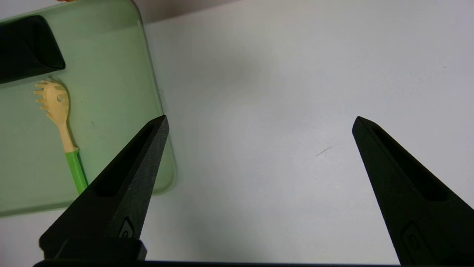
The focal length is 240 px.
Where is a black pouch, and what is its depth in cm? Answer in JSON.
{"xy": [30, 53], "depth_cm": 28.6}
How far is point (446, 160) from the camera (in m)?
0.30
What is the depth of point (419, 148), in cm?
30.0
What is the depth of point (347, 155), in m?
0.31
